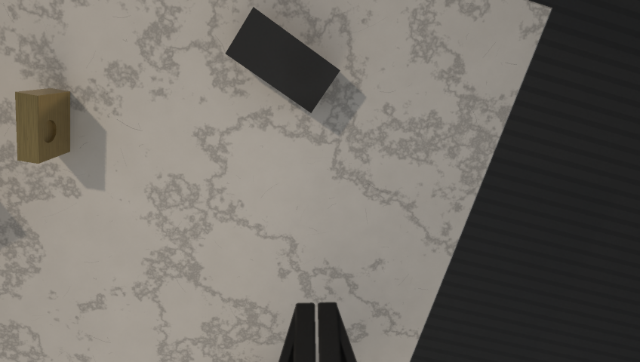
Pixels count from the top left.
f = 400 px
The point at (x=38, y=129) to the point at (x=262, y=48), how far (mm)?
228
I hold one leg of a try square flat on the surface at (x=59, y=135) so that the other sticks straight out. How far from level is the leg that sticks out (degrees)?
1
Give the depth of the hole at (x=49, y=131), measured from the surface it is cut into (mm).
3
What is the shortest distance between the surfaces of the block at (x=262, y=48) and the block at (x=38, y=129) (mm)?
178
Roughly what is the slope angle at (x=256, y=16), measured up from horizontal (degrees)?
0
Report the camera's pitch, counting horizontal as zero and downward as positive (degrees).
73
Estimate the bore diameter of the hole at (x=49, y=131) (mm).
23
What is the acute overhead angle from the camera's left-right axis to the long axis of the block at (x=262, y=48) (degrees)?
35
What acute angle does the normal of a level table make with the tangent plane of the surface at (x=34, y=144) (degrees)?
89
